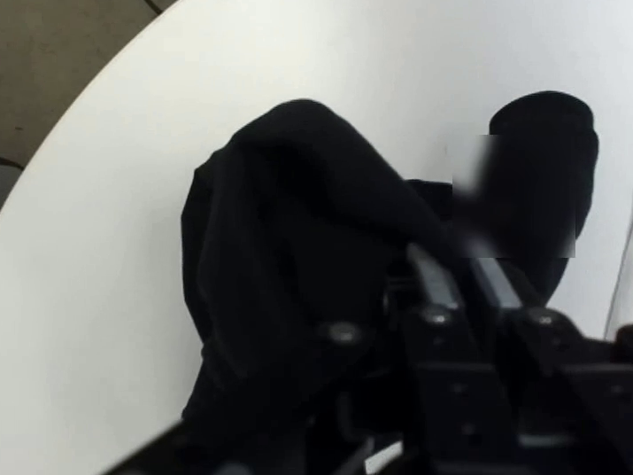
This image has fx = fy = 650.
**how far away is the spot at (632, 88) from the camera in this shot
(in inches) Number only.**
17.0

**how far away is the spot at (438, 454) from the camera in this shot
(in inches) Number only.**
3.4

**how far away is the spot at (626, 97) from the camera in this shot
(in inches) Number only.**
17.1

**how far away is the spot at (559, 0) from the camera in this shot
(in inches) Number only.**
17.1

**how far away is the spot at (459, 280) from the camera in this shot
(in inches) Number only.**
6.2

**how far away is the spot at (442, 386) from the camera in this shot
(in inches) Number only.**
3.9

